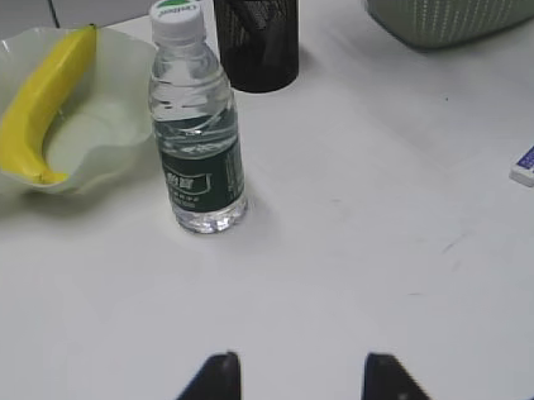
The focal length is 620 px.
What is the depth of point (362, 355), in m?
0.407
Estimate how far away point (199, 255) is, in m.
0.467
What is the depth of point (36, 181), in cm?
46.5
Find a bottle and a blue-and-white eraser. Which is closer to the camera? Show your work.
Bottle: at (191, 101), depth ~ 39.9 cm
Blue-and-white eraser: at (532, 166), depth ~ 50.5 cm
Depths: 39.9 < 50.5
Answer: bottle
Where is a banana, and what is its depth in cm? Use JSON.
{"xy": [48, 86], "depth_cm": 54.7}
